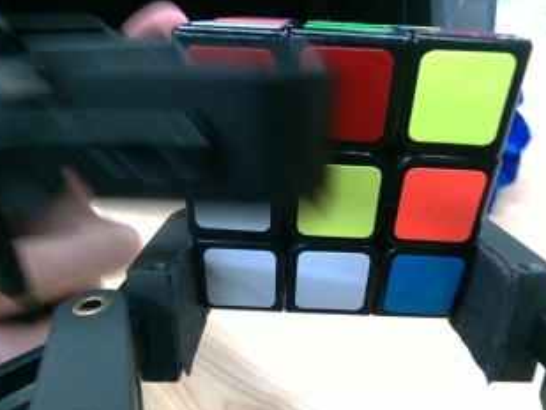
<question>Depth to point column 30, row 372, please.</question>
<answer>6.6 cm</answer>
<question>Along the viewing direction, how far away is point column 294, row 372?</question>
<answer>19.3 cm</answer>
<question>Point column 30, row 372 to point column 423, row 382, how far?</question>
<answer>16.0 cm</answer>
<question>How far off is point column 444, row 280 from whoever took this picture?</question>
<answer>7.8 cm</answer>
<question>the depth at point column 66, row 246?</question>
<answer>11.9 cm</answer>
